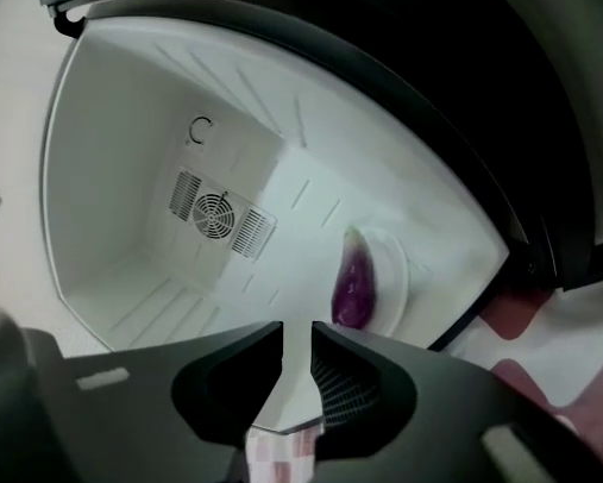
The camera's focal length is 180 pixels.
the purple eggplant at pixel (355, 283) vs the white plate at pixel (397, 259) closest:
The purple eggplant
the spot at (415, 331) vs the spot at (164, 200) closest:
The spot at (415, 331)
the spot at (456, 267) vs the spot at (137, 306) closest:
The spot at (456, 267)
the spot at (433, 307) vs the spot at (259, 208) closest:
The spot at (433, 307)
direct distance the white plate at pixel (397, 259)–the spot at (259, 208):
22.7 cm
